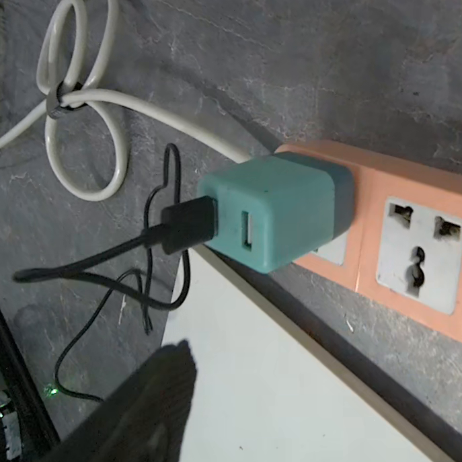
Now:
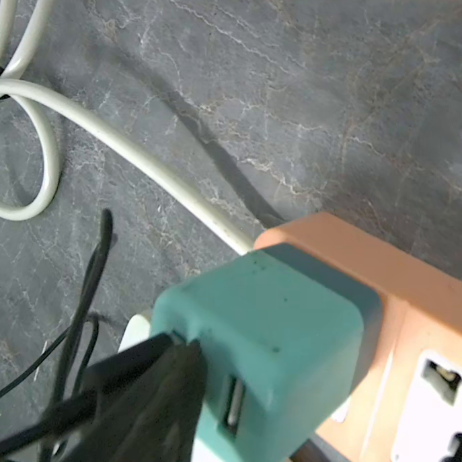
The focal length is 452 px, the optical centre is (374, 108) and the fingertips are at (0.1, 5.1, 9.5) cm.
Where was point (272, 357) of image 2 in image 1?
[265, 196]
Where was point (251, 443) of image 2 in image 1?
[260, 248]
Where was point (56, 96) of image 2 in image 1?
[121, 95]
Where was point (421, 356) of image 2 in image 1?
[386, 203]
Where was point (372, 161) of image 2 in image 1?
[336, 102]
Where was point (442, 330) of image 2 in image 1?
[395, 179]
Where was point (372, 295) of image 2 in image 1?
[344, 169]
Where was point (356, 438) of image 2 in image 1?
[352, 272]
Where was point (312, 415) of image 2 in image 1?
[302, 235]
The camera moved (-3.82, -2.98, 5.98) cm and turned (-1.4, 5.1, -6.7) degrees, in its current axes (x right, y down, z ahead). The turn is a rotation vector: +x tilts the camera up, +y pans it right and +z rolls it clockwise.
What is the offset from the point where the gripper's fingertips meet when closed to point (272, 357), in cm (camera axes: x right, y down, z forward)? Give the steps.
In image 1: (265, 196)
Lens distortion: small
Without the rotation = (265, 196) rotated by (1.4, -5.1, 6.7) degrees = (213, 171)
Parallax in y = 171 - 357 = -186 px
Pixels from centre = 171 - 108 = 63 px
Depth = (focal length * move down - pixels from centre * move ahead) / parallax = (452 * (-2.98) - 63 * 5.98) / (-186) = (-1346.96 - 376.74) / (-186) = -1723.7 / (-186) = 9.3 cm
Right of the camera ≈ -2.1 cm
Down from the camera ≈ 4.8 cm
From the fingertips = (right, down, depth) - fingertips = (-2.1, 4.8, 9.3) - (0.1, 5.1, 9.5) = (-2.2, -0.3, -0.2) cm
Would the fingertips close on that exact spot? maybe
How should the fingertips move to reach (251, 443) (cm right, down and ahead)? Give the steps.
In image 1: (260, 248)
Lens distortion: small
Without the rotation = (260, 248) rotated by (1.4, -5.1, 6.7) degrees = (202, 223)
Parallax in y = 223 - 443 = -220 px
Pixels from centre = 223 - 108 = 115 px
Depth = (focal length * move down - pixels from centre * move ahead) / parallax = (452 * (-2.98) - 115 * 5.98) / (-220) = (-1346.96 - 687.7) / (-220) = -2034.66 / (-220) = 9.2 cm
Right of the camera ≈ -2.5 cm
Down from the camera ≈ 6.4 cm
From the fingertips = (right, down, depth) - fingertips = (-2.5, 6.4, 9.2) - (0.1, 5.1, 9.5) = (-2.6, 1.3, -0.3) cm
Would the fingertips close on that exact spot? maybe
